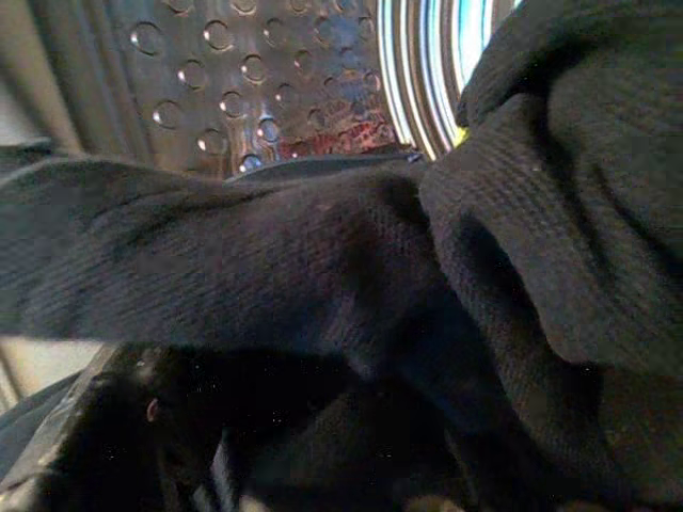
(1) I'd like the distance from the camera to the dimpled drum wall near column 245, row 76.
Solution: Estimated at 34.1 centimeters.
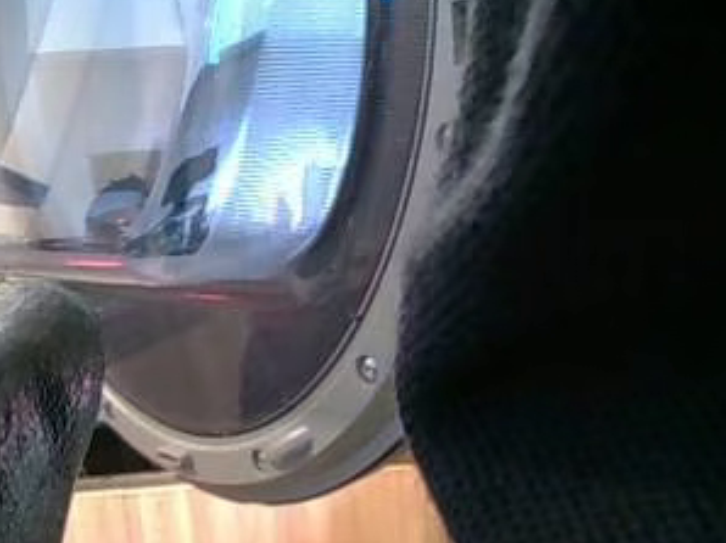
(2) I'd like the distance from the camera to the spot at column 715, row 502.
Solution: Estimated at 6.8 centimeters.
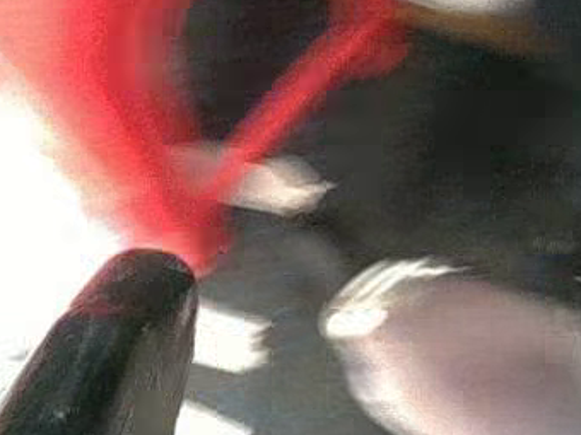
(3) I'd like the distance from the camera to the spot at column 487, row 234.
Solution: Estimated at 79.3 centimeters.
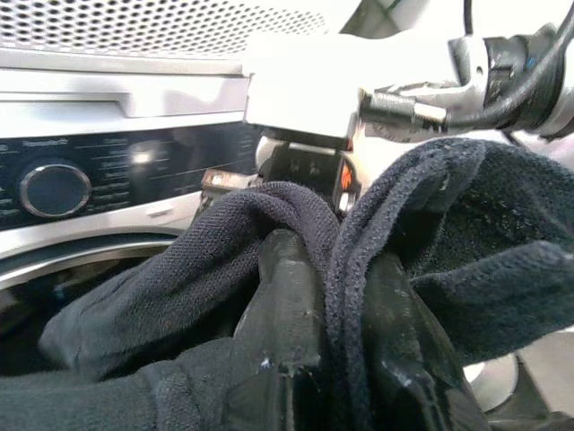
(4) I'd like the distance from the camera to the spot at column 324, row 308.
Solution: Estimated at 6.3 centimeters.
